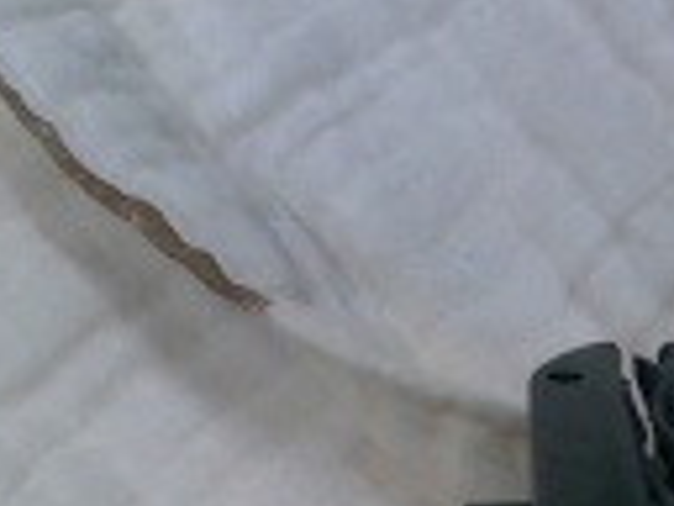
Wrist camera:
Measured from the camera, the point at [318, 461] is 4.3 in away.
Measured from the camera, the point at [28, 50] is 5.7 in away.
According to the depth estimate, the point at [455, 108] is 5.1 in from the camera.
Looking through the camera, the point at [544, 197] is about 4.7 in away.
